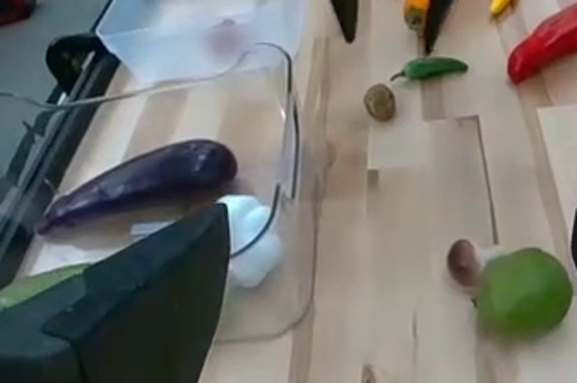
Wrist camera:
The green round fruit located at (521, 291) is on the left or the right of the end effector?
right
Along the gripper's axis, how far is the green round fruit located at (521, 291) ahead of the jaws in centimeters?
14.9
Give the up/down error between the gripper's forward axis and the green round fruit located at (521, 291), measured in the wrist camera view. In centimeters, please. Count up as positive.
-12.4
